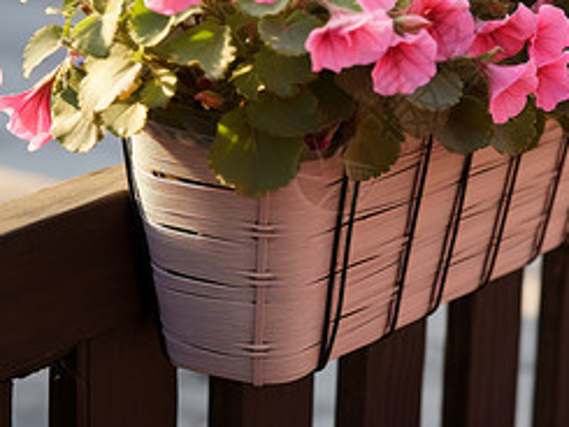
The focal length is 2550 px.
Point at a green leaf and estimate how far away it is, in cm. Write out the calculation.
Pixel: (251, 156)
Edges: (212, 140), (296, 172)
Apparent span = sqrt((296 - 212)^2 + (172 - 140)^2) = 90 px
Physical span: about 6.3 cm
Distance = focal length * physical span / apparent span = 2550 * 6.3 / 90 = 178.5 cm
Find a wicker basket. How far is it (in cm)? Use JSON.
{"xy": [384, 233], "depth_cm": 194.2}
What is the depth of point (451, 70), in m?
1.839
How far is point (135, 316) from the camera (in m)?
1.965
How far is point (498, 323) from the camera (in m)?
2.353
